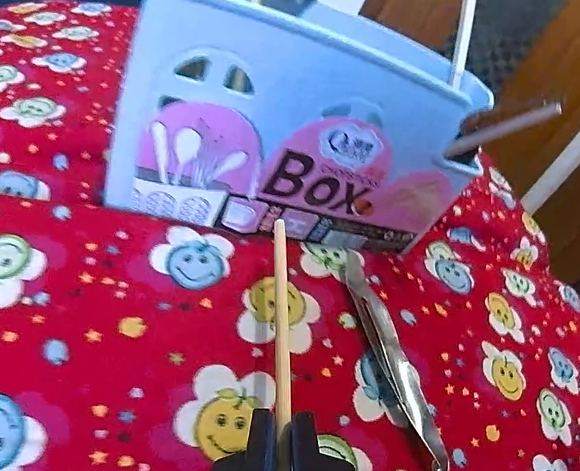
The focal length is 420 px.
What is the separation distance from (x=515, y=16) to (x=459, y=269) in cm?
133.2

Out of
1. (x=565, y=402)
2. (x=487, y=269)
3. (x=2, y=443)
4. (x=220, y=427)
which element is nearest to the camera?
(x=2, y=443)

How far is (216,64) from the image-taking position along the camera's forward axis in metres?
0.150

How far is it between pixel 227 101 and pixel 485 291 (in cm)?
20.0

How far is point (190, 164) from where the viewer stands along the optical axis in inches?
7.00

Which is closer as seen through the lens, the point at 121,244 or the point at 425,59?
the point at 121,244

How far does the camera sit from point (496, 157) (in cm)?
143.3

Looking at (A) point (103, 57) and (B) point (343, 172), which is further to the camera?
(A) point (103, 57)

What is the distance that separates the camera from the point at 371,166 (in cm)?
19.6

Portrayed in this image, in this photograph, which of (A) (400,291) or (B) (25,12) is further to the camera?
(B) (25,12)

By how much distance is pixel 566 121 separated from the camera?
1.239 m

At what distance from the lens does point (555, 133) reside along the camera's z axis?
128.0 centimetres

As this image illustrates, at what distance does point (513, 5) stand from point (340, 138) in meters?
1.394

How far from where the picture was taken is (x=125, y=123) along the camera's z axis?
16.7 centimetres

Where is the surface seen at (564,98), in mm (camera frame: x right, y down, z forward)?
(943, -526, 1205)

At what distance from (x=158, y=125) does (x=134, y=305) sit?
73mm

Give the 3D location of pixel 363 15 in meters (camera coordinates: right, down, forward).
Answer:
(0.247, -0.775, 1.318)

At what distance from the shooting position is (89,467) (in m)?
0.109

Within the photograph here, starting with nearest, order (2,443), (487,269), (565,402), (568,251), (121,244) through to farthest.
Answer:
(2,443) < (121,244) < (565,402) < (487,269) < (568,251)

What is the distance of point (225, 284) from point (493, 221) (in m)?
0.267

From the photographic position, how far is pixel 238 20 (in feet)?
0.453

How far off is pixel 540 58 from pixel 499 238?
1.232 m

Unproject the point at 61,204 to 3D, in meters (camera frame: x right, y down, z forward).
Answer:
(-0.108, -0.018, 0.181)
